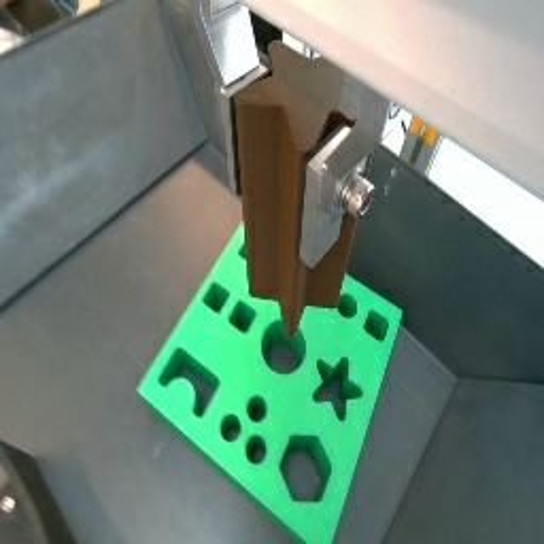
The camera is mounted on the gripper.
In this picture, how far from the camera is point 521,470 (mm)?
317 mm

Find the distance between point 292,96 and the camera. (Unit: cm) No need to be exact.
12 cm

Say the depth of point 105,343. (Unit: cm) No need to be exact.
44 cm

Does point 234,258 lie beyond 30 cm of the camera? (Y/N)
Y

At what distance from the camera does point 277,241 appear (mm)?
158 mm

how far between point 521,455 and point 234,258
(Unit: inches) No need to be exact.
14 in

